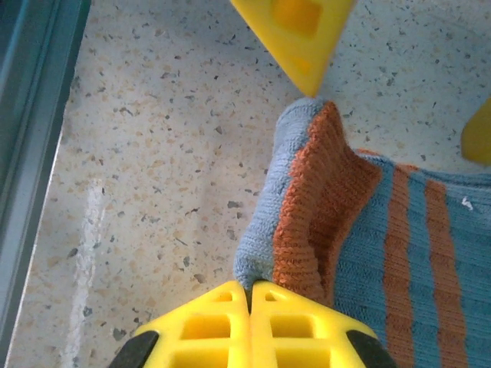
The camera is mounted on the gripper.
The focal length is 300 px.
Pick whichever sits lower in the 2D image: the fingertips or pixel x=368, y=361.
pixel x=368, y=361
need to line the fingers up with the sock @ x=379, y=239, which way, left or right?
right
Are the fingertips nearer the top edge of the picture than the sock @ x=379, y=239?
no
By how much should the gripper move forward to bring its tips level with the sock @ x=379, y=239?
19 mm
